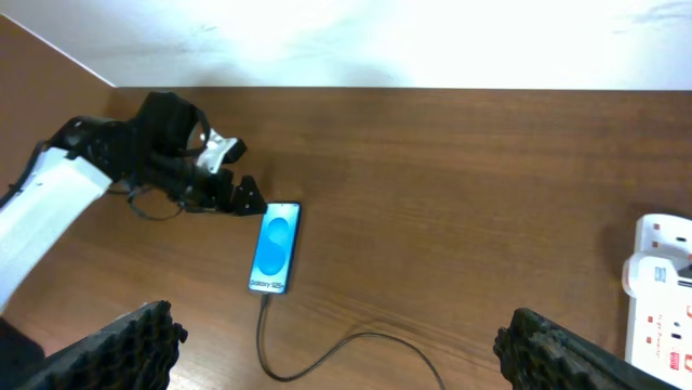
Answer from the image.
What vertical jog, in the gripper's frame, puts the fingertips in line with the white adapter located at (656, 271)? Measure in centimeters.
down: 15.8

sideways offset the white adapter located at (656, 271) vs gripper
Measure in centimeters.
right: 33.4

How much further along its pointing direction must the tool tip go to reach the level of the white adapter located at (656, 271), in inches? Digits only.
9.2

